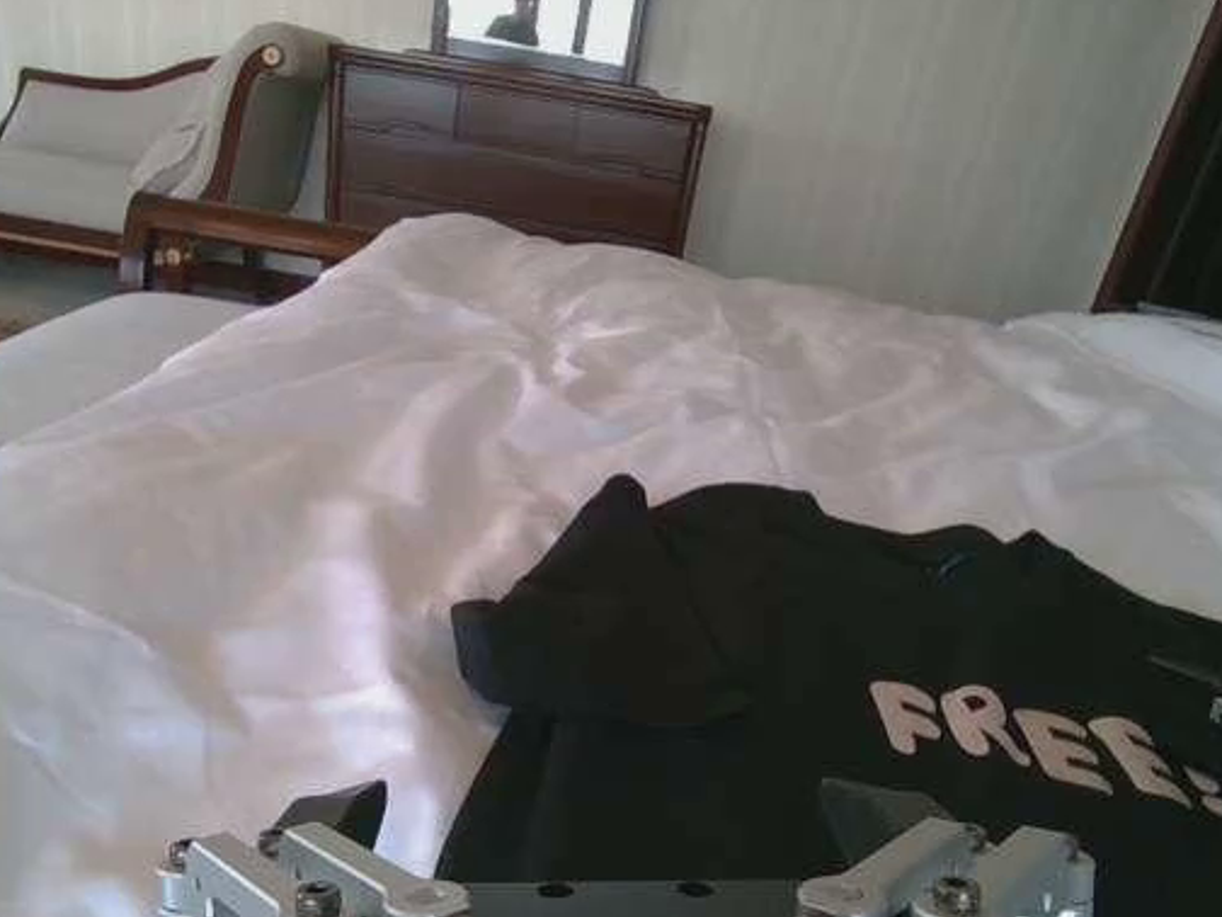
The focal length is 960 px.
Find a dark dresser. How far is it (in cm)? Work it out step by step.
Position in the image: (558, 156)
Opposite edges: (330, 134), (697, 168)
Size in the image = √((697 - 330)² + (168 - 134)²) = 369 px
Actual size ≈ 112.3 cm
Distance = focal length × actual size / size in the image = 960 × 112.3 / 369 = 292.2 cm
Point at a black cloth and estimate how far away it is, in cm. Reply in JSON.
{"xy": [721, 651], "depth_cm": 45.8}
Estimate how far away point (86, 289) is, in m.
3.212
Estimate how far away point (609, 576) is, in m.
0.481
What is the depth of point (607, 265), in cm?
138.2
